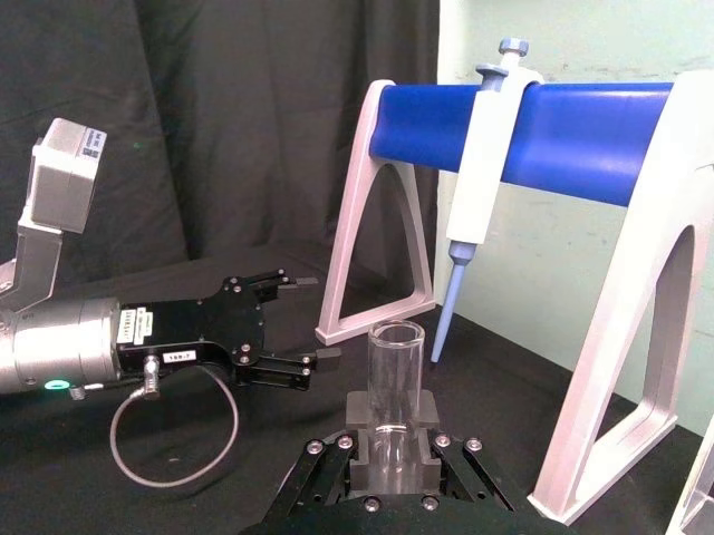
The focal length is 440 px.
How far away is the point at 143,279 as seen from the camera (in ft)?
2.128

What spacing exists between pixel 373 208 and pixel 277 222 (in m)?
0.207

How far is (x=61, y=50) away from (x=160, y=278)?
0.315 meters

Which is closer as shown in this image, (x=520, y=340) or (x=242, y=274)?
(x=242, y=274)

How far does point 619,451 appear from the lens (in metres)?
0.344

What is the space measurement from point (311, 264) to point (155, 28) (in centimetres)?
39.4

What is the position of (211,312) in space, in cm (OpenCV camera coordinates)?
(-10.5, 3.2, 31.8)

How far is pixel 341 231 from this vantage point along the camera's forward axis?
0.471 metres

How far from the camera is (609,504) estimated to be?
310 mm

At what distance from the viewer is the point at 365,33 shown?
0.724 meters

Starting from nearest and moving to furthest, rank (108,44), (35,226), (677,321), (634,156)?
(35,226) → (634,156) → (677,321) → (108,44)

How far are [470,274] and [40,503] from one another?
818 millimetres

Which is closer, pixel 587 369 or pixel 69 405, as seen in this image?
pixel 587 369

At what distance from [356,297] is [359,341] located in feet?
0.356

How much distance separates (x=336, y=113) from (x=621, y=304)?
1.986 feet

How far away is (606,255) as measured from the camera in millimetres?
705

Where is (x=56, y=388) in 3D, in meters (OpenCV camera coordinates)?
(-0.191, 0.077, 0.278)

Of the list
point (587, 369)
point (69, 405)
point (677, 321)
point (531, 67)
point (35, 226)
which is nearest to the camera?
point (35, 226)

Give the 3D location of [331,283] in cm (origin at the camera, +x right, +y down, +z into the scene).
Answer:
(-2.7, 1.7, 49.0)

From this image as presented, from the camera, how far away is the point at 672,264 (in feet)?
0.925

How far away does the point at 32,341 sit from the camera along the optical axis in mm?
266

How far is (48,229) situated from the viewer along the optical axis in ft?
0.702

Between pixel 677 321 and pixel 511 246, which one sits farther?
pixel 511 246
